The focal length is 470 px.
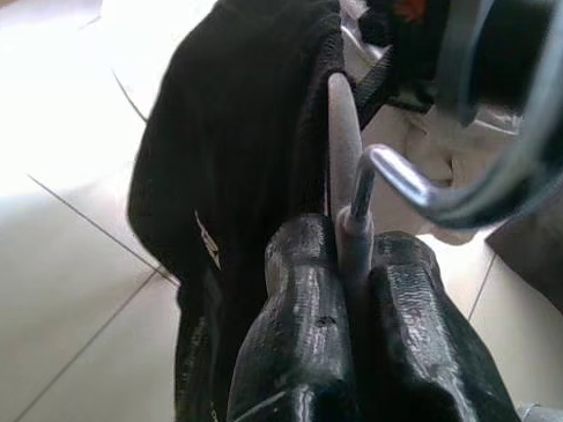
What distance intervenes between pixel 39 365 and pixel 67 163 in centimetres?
37.7

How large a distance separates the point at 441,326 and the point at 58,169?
0.966 m

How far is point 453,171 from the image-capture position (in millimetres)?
521

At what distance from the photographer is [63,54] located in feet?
3.407

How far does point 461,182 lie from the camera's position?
1.739 ft

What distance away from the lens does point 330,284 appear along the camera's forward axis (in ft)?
0.231

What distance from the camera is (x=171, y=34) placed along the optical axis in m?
0.570

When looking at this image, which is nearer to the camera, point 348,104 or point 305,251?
point 305,251

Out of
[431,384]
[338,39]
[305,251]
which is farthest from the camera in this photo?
[338,39]

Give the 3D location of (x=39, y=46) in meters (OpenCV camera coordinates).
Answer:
(-0.534, -0.363, 1.036)

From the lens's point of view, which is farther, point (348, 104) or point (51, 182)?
point (51, 182)

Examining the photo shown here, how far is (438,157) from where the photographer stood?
0.505 metres

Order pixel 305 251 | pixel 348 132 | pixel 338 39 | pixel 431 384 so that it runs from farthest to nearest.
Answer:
pixel 338 39 → pixel 348 132 → pixel 305 251 → pixel 431 384

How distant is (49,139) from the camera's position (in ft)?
3.072

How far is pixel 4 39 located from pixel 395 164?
1.196m

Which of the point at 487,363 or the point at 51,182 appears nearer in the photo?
the point at 487,363

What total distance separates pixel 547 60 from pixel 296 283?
0.061 metres

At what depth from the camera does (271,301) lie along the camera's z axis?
0.237 ft

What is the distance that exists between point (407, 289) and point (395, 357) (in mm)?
12

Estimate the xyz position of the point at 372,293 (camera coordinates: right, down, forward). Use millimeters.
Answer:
(14, 13, 73)

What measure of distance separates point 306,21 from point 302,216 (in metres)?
0.082

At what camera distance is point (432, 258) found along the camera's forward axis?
0.079m

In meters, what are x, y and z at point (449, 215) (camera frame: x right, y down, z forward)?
(0.025, 0.001, 0.067)
